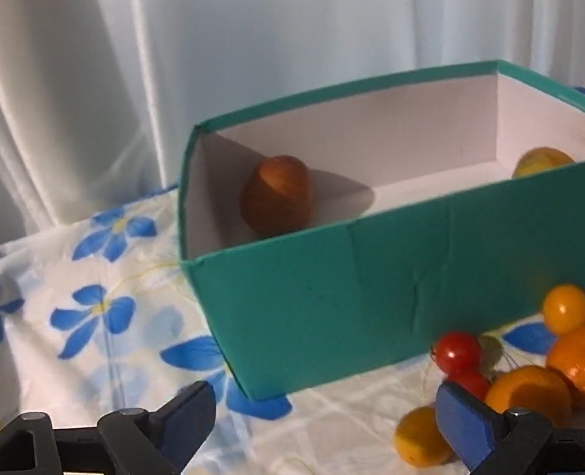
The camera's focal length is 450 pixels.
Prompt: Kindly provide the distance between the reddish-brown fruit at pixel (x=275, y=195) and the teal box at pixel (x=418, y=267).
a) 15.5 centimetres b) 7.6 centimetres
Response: a

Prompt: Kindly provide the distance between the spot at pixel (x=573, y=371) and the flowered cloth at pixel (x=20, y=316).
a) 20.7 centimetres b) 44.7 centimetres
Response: b

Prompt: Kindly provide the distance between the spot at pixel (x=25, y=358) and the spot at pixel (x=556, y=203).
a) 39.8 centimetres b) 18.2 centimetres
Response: a

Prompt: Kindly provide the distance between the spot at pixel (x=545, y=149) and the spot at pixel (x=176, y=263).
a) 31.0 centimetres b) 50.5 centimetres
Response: a

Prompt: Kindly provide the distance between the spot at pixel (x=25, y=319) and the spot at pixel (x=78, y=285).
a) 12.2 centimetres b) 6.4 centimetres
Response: b

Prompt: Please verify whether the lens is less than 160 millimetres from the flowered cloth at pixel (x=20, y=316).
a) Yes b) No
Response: b

